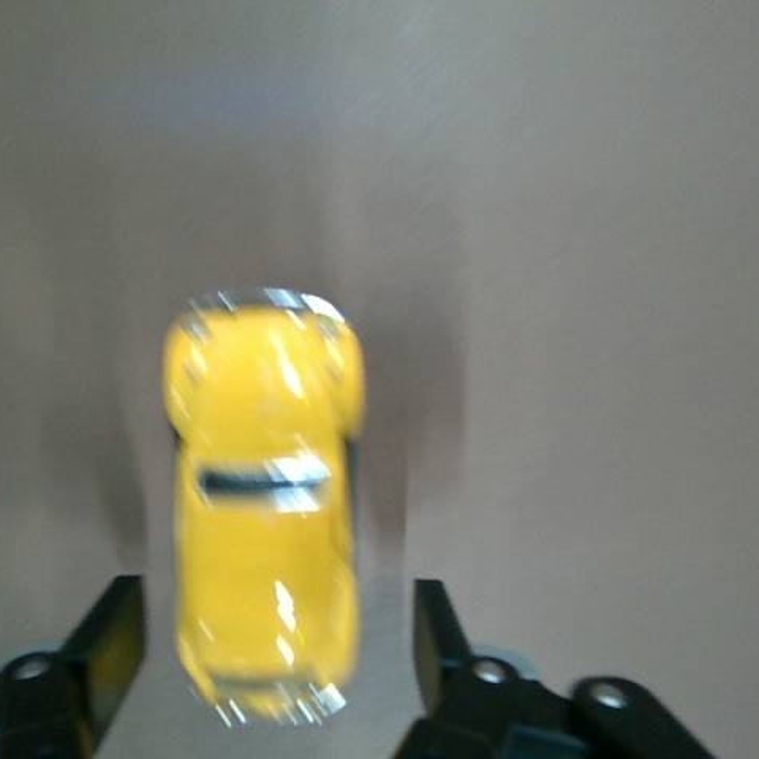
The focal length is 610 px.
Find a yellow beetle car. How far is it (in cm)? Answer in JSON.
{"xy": [264, 372], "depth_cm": 12.9}
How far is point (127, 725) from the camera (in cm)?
17.0
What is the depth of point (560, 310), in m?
0.159
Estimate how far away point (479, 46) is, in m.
0.148
